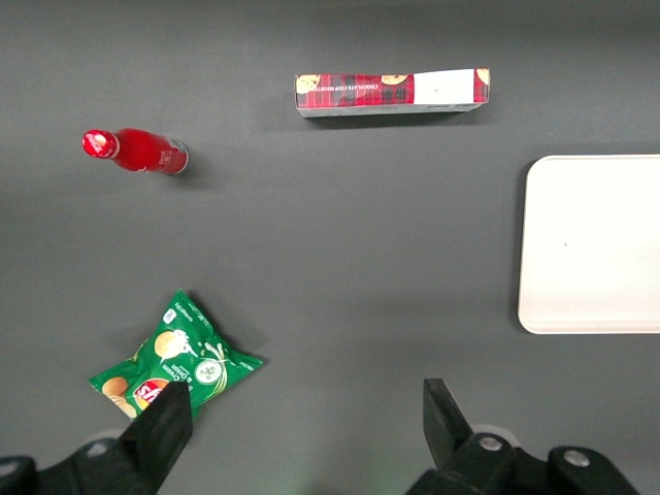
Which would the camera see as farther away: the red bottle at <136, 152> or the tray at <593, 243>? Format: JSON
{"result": "tray"}

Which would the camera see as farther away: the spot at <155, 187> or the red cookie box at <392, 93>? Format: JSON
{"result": "spot at <155, 187>"}

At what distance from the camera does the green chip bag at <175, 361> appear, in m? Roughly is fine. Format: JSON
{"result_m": 0.59}

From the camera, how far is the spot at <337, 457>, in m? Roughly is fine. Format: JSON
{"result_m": 0.67}

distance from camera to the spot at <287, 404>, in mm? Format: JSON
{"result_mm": 656}

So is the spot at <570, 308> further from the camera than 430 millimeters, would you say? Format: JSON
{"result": true}

